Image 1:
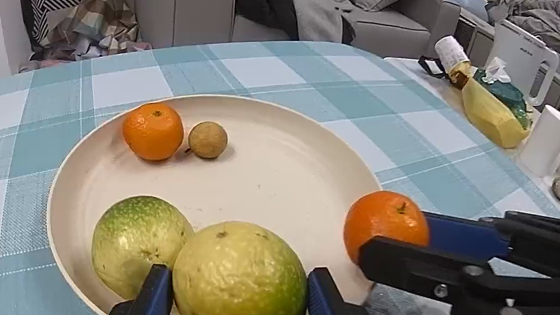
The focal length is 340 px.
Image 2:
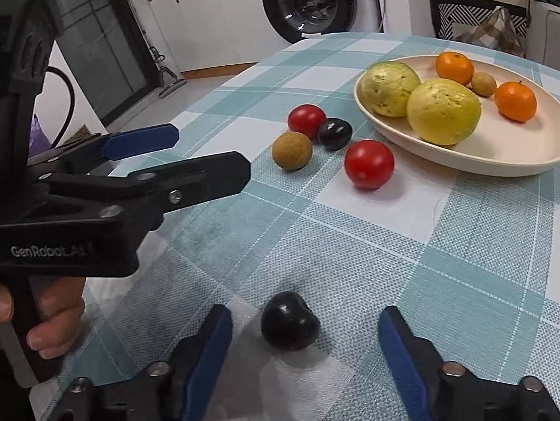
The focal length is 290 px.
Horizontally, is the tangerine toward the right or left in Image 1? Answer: left
